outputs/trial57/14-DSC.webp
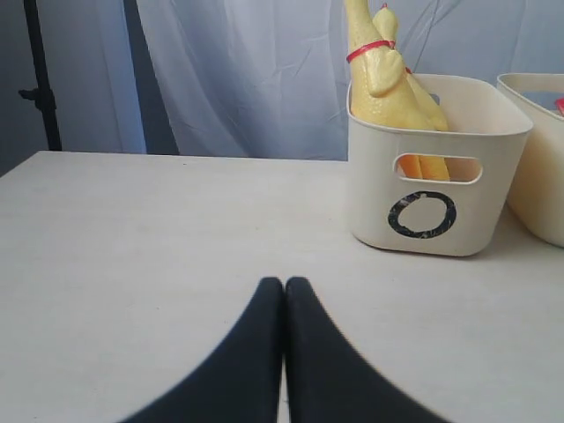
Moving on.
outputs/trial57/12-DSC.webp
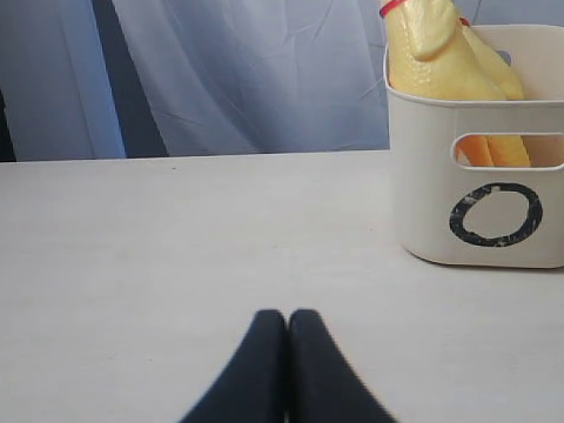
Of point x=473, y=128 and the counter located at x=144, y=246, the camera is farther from the counter located at x=144, y=246.
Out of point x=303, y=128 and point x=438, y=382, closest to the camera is point x=438, y=382.
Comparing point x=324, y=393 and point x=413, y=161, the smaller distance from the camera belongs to point x=324, y=393.
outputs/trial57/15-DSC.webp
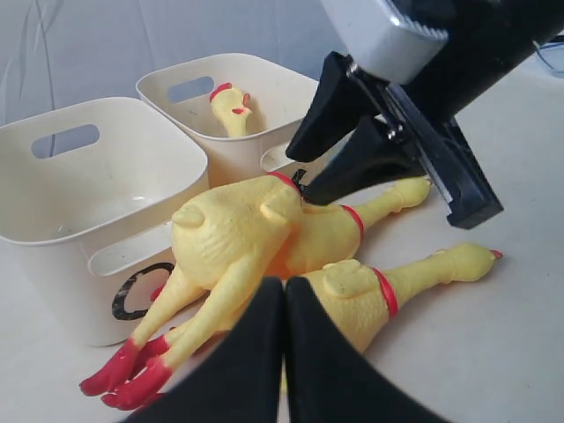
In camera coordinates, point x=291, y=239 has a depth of 37.8 cm.
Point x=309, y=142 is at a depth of 28.2 cm.
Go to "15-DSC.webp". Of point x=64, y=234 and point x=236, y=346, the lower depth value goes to point x=236, y=346.
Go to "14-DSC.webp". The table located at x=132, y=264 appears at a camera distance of 45.1 cm.
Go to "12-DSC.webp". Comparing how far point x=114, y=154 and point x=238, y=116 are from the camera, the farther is point x=114, y=154.
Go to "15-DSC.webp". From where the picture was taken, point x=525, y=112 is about 73.6 cm away.
